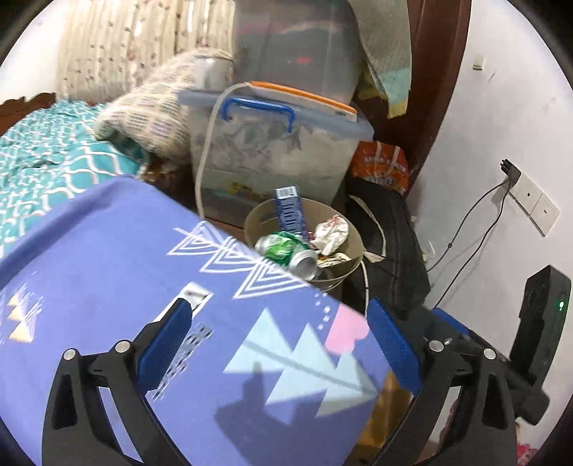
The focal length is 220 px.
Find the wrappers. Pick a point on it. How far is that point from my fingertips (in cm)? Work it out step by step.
Where the fingertips would meet: pixel (280, 299), depth ≈ 13.1 cm
Wrappers: pixel (331, 233), depth ≈ 42.0 cm
Forward = object depth - fingertip depth = 42.0 - 13.1 = 28.9 cm
Right of the fingertips ≈ 9.7 cm
Down from the fingertips ≈ -5.0 cm
Total distance = √(forward² + right² + down²) = √(28.9² + 9.7² + (-5.0)²) = 30.9 cm
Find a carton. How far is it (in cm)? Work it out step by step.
Pixel: (290, 212)
Edge pixels: (277, 218), (303, 213)
Span in the image = √((303 - 277)² + (218 - 213)²) = 26 px
True span ≈ 4.8 cm
Distance from the camera = focal length · true span / span in the image = 220 · 4.8 / 26 = 40.6 cm
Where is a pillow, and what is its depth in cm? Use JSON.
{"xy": [150, 111], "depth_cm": 43.7}
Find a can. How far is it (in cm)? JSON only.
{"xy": [286, 251], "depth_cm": 35.0}
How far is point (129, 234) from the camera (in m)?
0.302
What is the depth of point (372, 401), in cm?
17.8
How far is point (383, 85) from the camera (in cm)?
34.5
